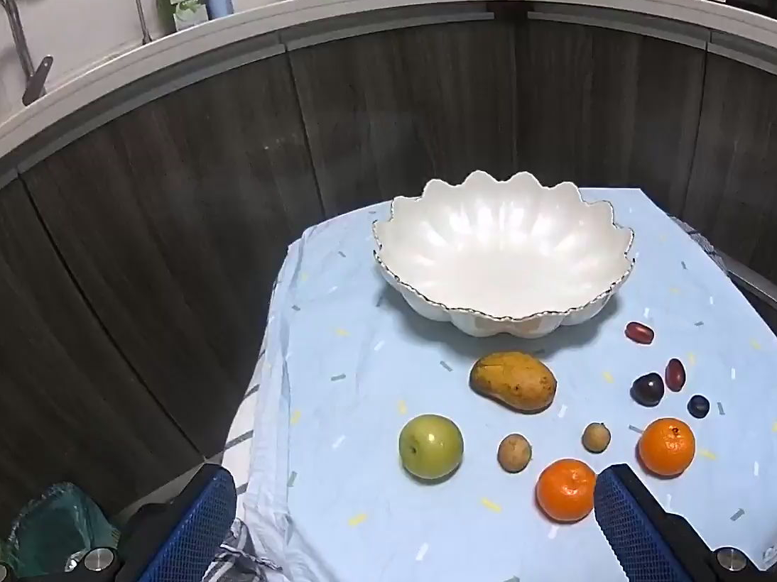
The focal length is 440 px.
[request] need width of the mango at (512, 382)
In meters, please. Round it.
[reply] approximately 0.05 m
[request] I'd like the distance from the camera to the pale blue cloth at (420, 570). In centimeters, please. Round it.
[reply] approximately 27 cm
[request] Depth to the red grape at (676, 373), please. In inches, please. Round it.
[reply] approximately 14 in
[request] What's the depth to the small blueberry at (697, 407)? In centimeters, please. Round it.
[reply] approximately 32 cm
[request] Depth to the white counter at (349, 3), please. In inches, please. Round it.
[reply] approximately 18 in
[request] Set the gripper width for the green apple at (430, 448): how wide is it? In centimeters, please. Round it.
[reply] approximately 5 cm
